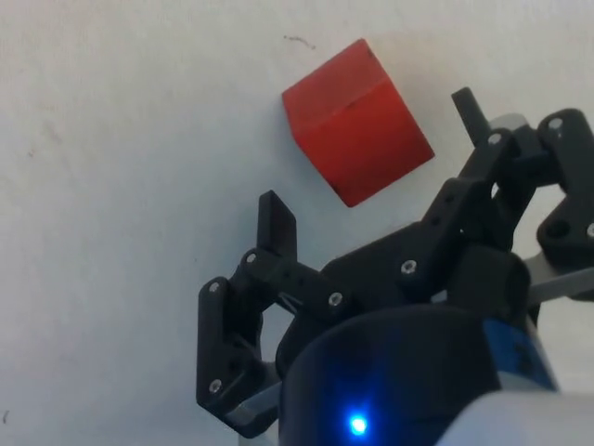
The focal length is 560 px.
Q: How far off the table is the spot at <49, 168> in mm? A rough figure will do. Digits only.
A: 0
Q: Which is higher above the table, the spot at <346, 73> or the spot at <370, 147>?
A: spot at <370, 147>
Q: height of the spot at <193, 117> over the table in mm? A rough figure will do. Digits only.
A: 0
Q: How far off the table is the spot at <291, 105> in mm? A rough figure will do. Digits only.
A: 20
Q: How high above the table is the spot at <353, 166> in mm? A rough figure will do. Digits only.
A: 51
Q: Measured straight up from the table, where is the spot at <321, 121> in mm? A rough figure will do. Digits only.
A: 50
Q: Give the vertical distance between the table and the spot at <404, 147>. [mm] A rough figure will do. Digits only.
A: 52
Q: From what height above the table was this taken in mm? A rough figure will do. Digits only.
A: 269
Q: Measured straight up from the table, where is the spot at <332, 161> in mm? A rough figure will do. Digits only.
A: 51
